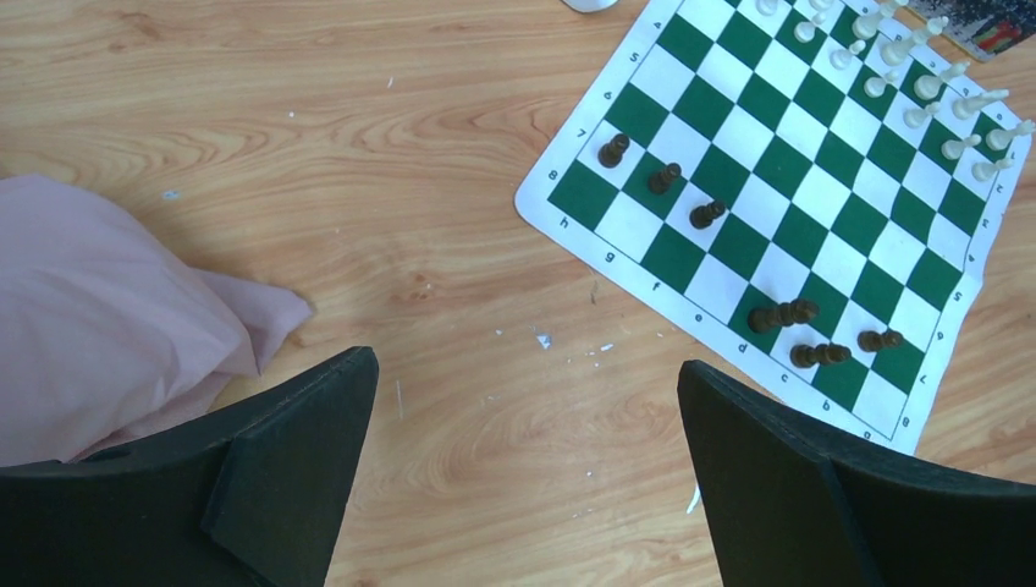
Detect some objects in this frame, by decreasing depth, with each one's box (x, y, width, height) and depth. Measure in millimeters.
- white chess piece: [986, 120, 50, 30]; 434 mm
- white chess piece: [952, 89, 57, 31]; 430 mm
- white chess piece: [972, 158, 41, 24]; 425 mm
- white chess piece: [881, 17, 67, 49]; 424 mm
- white chess piece: [864, 70, 35, 28]; 415 mm
- white chess piece: [830, 39, 36, 31]; 414 mm
- white chess piece: [794, 12, 33, 31]; 411 mm
- green white chessboard: [517, 0, 514, 454]; 381 mm
- dark brown chess piece: [858, 329, 46, 23]; 375 mm
- dark brown chess piece: [790, 344, 62, 24]; 359 mm
- dark brown chess piece: [689, 201, 38, 29]; 359 mm
- dark brown chess piece: [649, 163, 33, 31]; 354 mm
- dark brown chess piece: [599, 133, 31, 36]; 350 mm
- dark brown chess piece: [748, 298, 72, 36]; 319 mm
- pink cloth: [0, 176, 310, 290]; 187 mm

